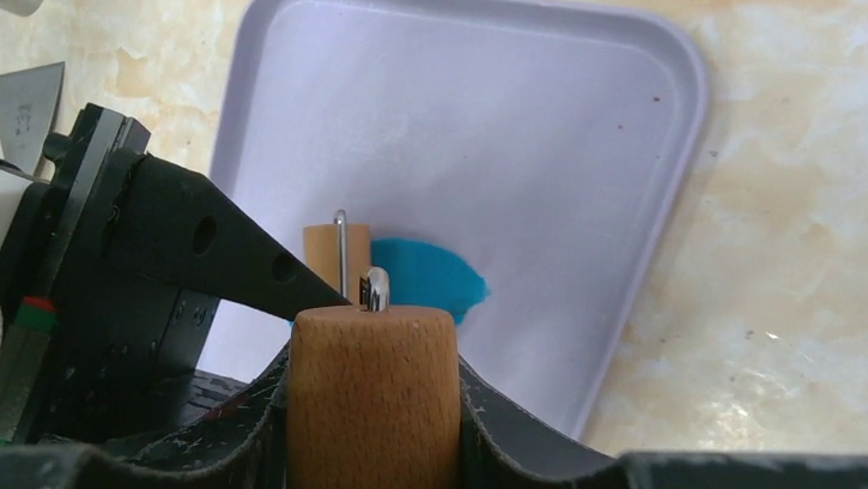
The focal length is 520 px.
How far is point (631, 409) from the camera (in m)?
0.205
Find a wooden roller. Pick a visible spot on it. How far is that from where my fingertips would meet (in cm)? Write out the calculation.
Where the fingertips would meet: pixel (378, 349), depth ≈ 14.9 cm
Wooden roller: pixel (371, 387), depth ≈ 8.3 cm
Forward = object depth - fingertip depth = 8.3 - 14.9 = -6.6 cm
Right of the fingertips ≈ 0.1 cm
Down from the fingertips ≈ -0.3 cm
Distance = √(forward² + right² + down²) = √((-6.6)² + 0.1² + (-0.3)²) = 6.6 cm
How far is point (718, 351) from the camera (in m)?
0.190
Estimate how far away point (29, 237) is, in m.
0.090
